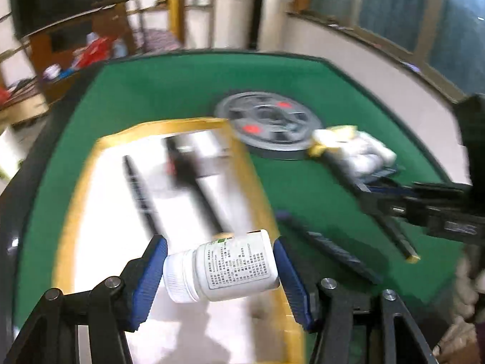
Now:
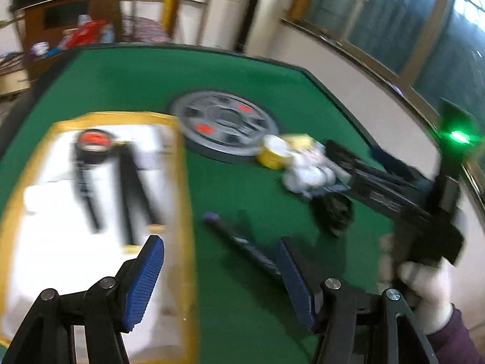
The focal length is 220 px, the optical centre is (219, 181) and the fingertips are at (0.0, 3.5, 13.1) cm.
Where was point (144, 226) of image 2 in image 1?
[214, 233]
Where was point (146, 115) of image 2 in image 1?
[196, 121]
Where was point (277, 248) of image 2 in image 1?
[349, 238]
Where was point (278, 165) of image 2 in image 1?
[330, 156]
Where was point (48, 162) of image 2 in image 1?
[99, 180]
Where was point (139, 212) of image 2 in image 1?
[210, 220]
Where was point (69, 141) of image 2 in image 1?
[117, 156]
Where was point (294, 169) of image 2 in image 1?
[345, 159]
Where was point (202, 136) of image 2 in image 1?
[251, 137]
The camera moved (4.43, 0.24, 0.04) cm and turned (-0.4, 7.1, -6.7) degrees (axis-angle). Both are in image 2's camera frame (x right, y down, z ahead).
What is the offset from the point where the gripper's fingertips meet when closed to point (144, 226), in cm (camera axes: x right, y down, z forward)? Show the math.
Match in image 1: (214, 233)
Lens distortion: too large to triangulate
Estimated depth ≈ 21.1 cm
Right of the camera ≈ -7.7 cm
Down from the camera ≈ 4.6 cm
Offset = (right, down, depth) - fingertips = (-7.7, 4.6, 21.1) - (0.0, 3.5, 13.1) = (-7.7, 1.1, 8.0) cm
Between the fingers? no
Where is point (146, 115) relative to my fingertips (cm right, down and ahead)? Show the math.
Match in image 1: (196, 121)
Lens distortion: too large to triangulate
Estimated depth ≈ 27.4 cm
Right of the camera ≈ -9.8 cm
Down from the camera ≈ -8.8 cm
Offset = (right, down, depth) - fingertips = (-9.8, -8.8, 27.4) - (0.0, 3.5, 13.1) = (-9.8, -12.3, 14.3) cm
Between the fingers? no
